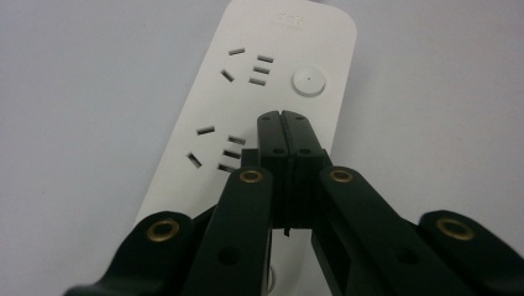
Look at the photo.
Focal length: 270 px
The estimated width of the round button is 0.014 m.
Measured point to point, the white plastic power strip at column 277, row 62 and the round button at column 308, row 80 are 0.018 m apart.
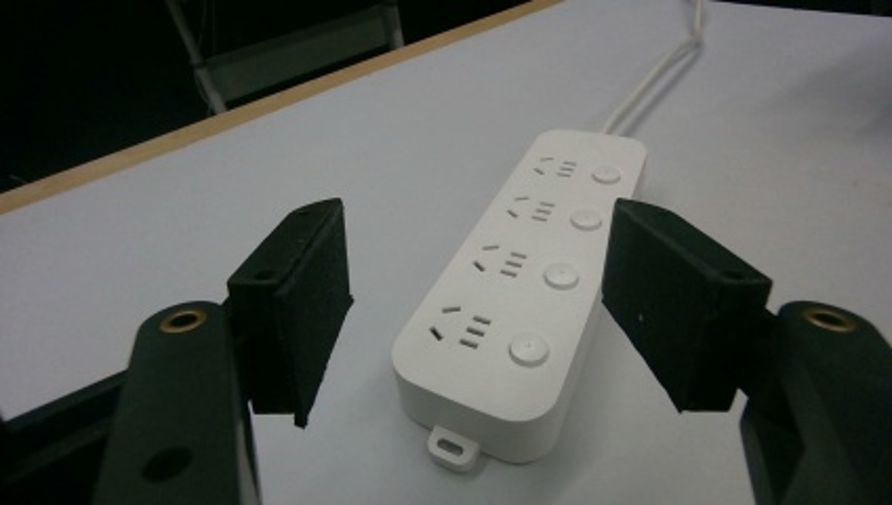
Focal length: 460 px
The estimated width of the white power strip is 0.068 m.
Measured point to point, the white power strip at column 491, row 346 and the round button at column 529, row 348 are 0.014 m apart.
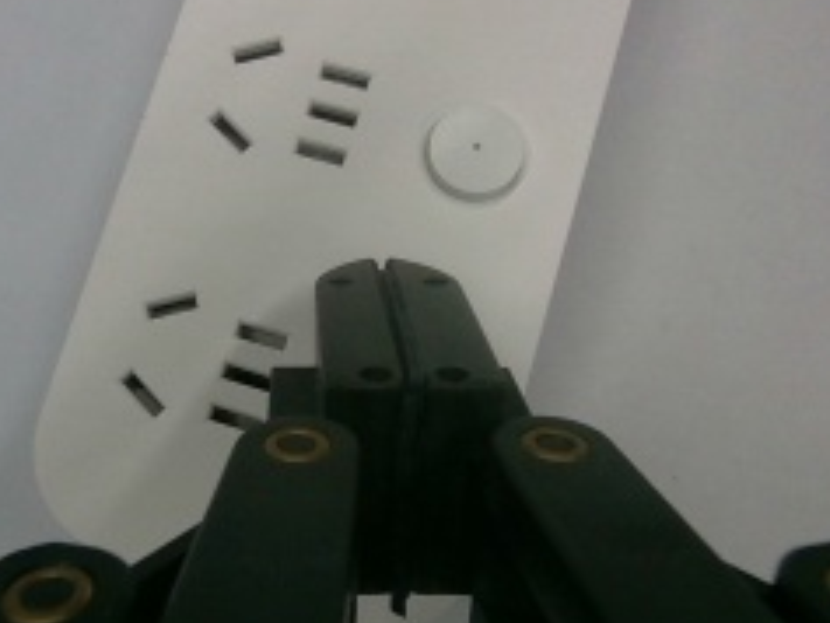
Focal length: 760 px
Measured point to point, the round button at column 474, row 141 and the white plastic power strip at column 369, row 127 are 0.016 m apart.
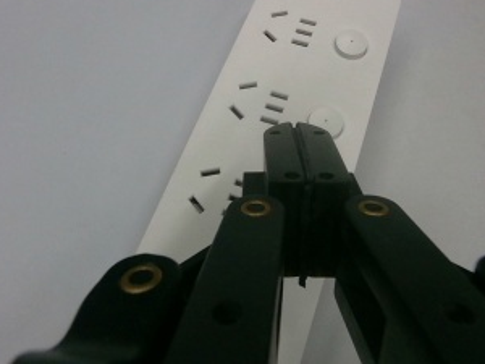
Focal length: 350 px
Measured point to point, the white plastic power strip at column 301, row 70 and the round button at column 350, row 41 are 0.026 m apart.
